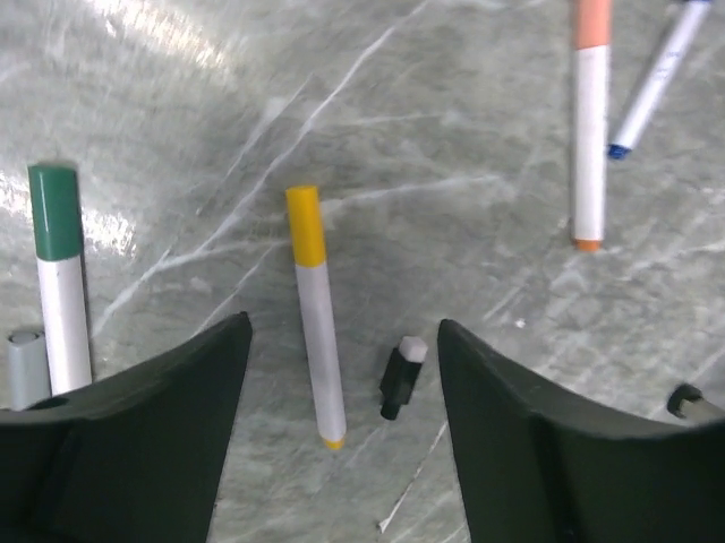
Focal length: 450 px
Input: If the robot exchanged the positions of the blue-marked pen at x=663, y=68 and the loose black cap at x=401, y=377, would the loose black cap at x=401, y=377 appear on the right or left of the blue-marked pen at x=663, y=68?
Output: Right
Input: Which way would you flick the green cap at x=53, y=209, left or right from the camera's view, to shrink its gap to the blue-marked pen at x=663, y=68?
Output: Right
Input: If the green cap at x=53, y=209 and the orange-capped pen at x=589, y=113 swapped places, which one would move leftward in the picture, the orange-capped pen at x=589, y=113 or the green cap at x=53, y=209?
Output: The orange-capped pen
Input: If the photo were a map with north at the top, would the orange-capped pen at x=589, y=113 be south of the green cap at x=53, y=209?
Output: No
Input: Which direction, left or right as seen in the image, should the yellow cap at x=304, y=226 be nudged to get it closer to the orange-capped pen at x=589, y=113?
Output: Right
